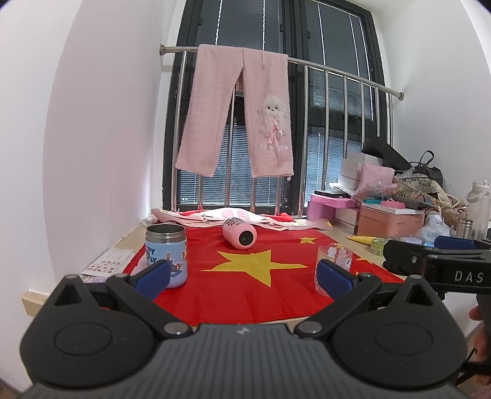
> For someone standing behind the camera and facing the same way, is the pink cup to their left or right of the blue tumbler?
right
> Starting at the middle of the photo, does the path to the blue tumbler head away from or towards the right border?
away from
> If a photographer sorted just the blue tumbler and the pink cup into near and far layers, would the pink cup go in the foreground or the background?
the background
